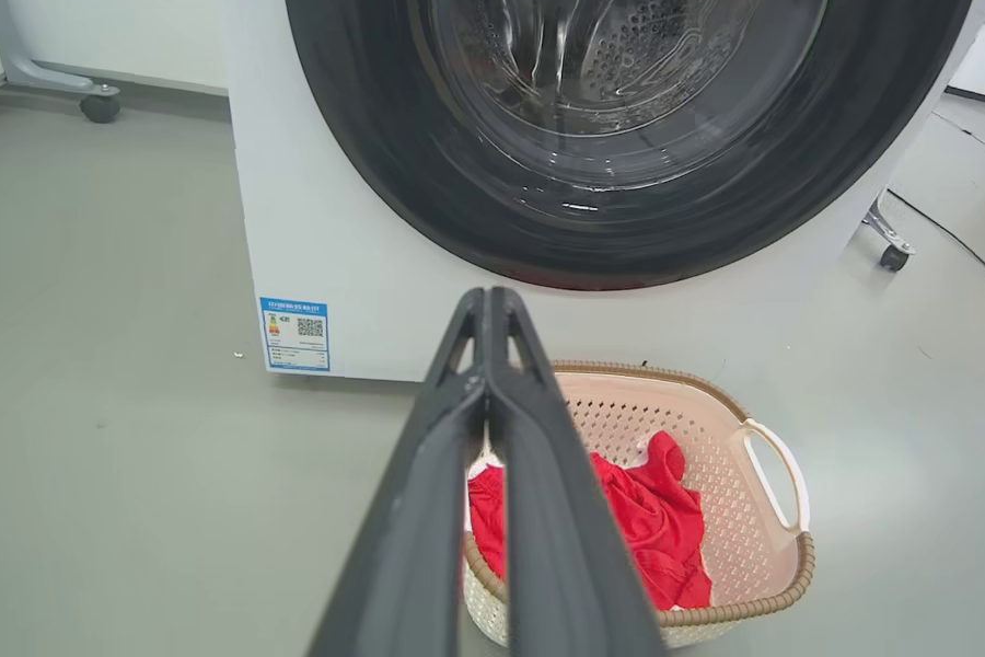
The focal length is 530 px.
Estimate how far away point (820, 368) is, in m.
0.917
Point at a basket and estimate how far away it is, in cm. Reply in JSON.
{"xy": [628, 401], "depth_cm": 56.9}
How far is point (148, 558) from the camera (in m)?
0.475
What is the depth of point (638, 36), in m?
0.463
